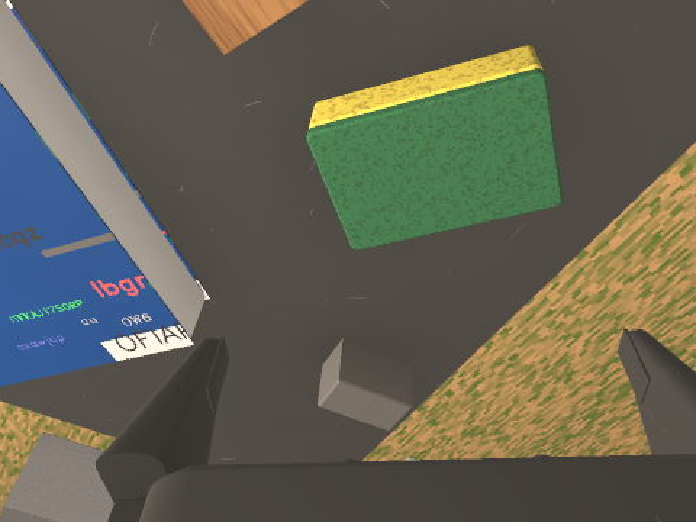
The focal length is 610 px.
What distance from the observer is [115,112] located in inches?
10.06

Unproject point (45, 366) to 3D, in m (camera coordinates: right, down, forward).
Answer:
(-0.146, 0.051, 0.310)

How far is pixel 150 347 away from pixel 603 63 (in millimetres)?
233

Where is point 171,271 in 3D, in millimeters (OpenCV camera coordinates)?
(-82, 5, 292)

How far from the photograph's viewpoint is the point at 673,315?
4.936 ft

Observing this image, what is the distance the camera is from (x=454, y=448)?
6.320 ft

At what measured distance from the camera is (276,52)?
234 mm

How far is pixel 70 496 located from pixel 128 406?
177.3cm

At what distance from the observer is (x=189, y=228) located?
0.291 meters

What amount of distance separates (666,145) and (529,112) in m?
0.076

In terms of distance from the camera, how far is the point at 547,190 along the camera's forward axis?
23.1cm

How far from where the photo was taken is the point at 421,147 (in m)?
0.223

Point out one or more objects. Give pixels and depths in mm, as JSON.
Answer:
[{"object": "sponge", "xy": [440, 150], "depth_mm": 224}, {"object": "block", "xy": [366, 384], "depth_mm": 314}, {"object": "book", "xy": [35, 218], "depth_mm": 252}]

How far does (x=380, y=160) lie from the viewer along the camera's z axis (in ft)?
0.748
